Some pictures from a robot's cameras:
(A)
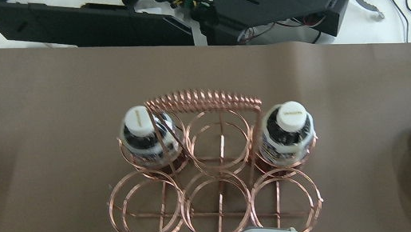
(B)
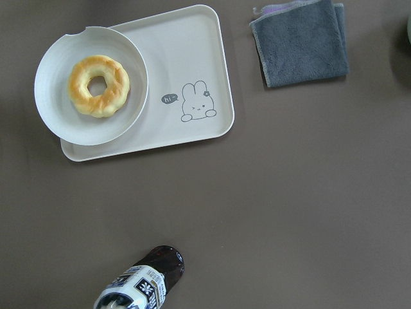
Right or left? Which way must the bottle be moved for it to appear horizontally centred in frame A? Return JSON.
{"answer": "left"}
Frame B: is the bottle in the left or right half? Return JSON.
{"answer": "left"}
